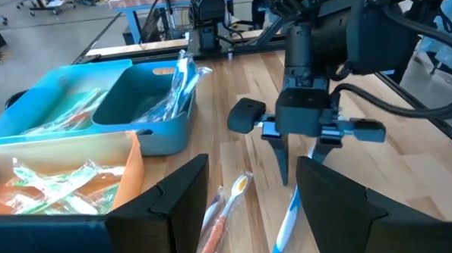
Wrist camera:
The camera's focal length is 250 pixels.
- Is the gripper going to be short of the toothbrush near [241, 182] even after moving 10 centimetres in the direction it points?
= yes
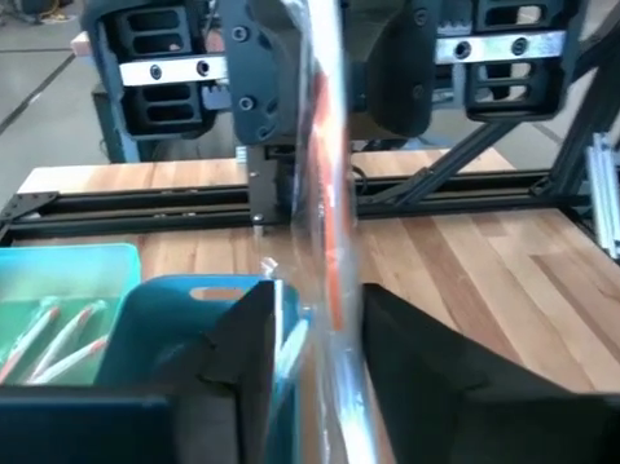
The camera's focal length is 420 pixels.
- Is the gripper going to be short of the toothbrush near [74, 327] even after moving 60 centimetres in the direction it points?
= no
